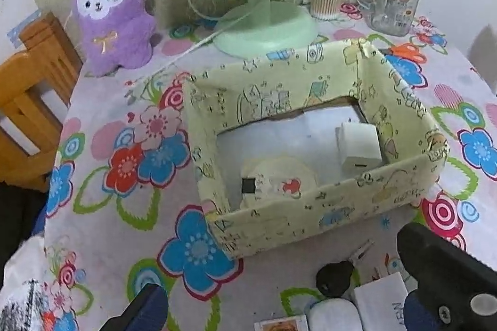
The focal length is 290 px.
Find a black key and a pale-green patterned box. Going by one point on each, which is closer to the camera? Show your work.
Black key: at (334, 276), depth ≈ 26.1 cm
Pale-green patterned box: at (319, 215), depth ≈ 21.8 cm
Depths: 21.8 < 26.1
Answer: pale-green patterned box
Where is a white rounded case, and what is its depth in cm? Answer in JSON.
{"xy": [335, 328], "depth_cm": 22.7}
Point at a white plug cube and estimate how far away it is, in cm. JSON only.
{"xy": [359, 149], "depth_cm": 28.5}
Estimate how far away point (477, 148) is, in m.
0.328
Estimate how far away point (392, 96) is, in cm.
25.4
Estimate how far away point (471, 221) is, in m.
0.284
